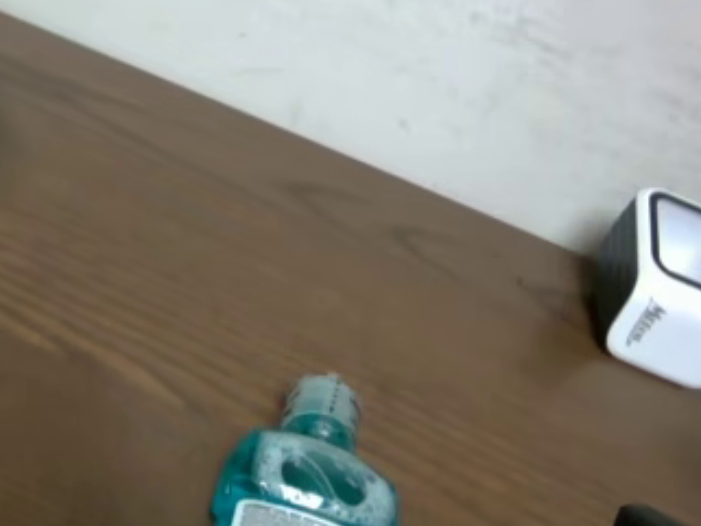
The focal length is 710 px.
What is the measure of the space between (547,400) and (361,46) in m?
0.309

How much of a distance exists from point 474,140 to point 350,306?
23.4 cm

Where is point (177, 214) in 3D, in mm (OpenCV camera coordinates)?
(-110, -30, 439)

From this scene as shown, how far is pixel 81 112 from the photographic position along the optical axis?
1.620 ft

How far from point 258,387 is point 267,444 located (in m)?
0.081

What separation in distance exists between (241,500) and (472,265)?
332mm

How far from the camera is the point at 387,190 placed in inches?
23.17

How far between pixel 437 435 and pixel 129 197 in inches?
9.11

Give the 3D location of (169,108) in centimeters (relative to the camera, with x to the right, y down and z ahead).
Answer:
(-14.5, -12.3, 55.6)

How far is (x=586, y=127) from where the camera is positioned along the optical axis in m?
0.589

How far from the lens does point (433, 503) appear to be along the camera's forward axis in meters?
0.334

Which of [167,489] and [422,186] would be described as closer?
[167,489]

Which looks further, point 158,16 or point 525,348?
point 158,16

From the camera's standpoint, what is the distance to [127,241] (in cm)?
39.5

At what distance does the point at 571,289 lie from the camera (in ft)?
1.887

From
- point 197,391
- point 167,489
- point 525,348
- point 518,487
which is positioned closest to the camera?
point 167,489

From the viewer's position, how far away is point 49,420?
0.277 m

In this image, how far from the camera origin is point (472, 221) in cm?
60.6

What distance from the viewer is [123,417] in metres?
0.295

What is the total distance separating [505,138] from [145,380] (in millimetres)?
389

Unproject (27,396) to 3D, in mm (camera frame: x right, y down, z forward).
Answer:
(-137, 56, 282)

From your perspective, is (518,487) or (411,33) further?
(411,33)

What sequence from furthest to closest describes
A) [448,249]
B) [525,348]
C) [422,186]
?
[422,186] > [448,249] > [525,348]
